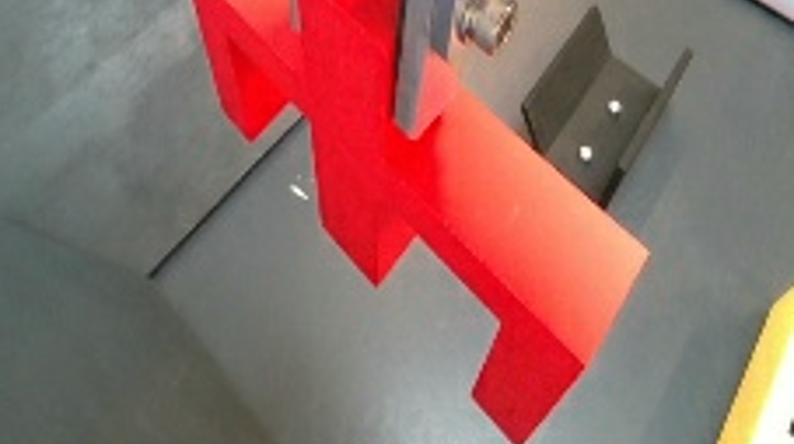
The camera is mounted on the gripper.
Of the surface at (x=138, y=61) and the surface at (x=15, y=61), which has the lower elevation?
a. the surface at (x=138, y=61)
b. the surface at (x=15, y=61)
a
